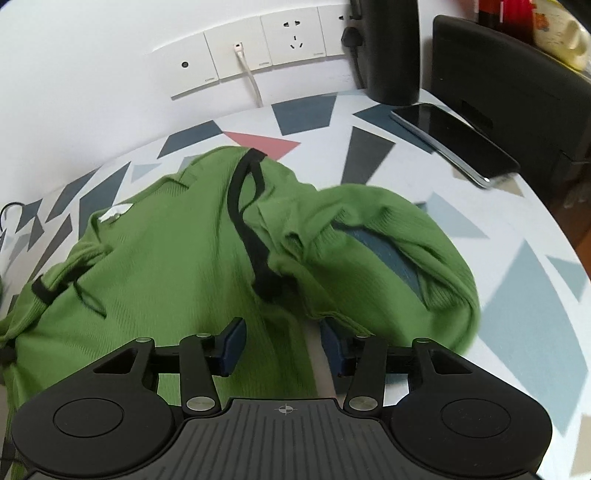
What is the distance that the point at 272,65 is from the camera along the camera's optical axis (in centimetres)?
36.1

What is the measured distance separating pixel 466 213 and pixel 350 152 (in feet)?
0.46

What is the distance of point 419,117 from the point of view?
29.3 centimetres

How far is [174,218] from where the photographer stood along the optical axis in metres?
0.24

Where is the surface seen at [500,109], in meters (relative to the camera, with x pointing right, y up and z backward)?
(0.279, 0.189, -0.235)

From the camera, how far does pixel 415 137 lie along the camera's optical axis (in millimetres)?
286

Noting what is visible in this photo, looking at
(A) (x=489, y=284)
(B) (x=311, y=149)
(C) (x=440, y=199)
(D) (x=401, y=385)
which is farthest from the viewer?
(B) (x=311, y=149)

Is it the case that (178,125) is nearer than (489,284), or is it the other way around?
(489,284)

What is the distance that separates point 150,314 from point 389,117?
35.9cm

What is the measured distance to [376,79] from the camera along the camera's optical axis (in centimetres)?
32.9

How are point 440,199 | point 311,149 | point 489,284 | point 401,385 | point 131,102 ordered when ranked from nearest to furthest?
1. point 401,385
2. point 489,284
3. point 440,199
4. point 311,149
5. point 131,102

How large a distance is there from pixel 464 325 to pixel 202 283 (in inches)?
6.43

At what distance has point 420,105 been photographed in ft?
1.03

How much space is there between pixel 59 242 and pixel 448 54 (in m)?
0.66

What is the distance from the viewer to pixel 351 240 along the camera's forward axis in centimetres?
17.4

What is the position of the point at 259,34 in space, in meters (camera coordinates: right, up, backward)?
(-0.036, 0.334, -0.318)

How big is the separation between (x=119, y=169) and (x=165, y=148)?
0.311 ft

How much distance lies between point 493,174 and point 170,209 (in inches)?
12.72

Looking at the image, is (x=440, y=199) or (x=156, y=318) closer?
(x=156, y=318)

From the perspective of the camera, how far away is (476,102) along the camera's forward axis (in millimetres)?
274

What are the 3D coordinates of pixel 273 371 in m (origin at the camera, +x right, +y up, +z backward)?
(-0.005, -0.063, -0.142)

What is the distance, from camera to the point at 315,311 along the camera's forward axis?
146mm

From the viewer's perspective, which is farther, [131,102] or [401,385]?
[131,102]
